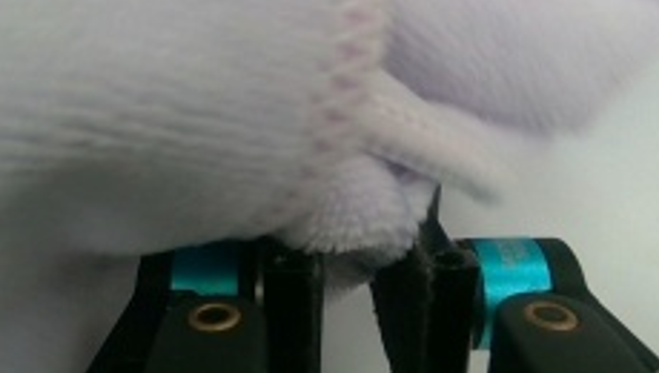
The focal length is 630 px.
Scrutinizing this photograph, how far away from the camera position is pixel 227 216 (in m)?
0.080

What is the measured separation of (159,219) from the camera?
7.9 cm

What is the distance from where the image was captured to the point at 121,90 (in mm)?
68

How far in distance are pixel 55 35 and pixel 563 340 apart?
0.209 feet

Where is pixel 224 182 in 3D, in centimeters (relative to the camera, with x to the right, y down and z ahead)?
(-1.3, -0.1, 7.6)

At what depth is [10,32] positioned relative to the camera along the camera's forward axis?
0.221 feet

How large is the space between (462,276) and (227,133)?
33 millimetres

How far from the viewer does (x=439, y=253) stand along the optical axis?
3.15 inches

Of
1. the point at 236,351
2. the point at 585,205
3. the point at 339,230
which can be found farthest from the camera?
the point at 585,205

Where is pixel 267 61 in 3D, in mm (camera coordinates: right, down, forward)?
(-7, -15, 73)

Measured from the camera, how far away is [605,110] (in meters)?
0.148

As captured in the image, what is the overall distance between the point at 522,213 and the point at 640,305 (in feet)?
0.096

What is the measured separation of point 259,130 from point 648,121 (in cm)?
11.1

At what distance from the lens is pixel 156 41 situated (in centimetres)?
6.9

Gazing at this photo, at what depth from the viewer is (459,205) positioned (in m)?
0.122

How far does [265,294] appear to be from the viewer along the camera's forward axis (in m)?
0.078

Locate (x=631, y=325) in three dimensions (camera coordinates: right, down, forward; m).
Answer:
(0.061, 0.028, 0.130)

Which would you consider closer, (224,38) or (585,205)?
(224,38)

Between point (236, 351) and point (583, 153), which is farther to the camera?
point (583, 153)

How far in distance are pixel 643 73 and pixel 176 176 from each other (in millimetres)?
125

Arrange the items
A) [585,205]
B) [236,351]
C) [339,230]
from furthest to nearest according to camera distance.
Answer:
1. [585,205]
2. [339,230]
3. [236,351]

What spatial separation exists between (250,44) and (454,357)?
0.046 metres

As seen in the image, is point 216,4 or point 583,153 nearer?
point 216,4
